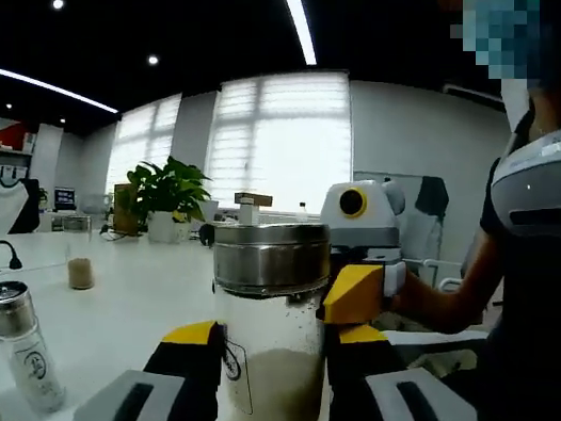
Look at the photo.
Input: how far is it point (259, 144) to point (105, 187)
Measure in feet.
Output: About 10.2 feet, straight-line.
Input: Depth comparison between point (175, 338) and point (259, 144): which is farther?
Output: That's point (259, 144).
Input: Is it point (355, 126) or point (105, 187) that's closer to the camera?
Output: Point (355, 126) is in front.
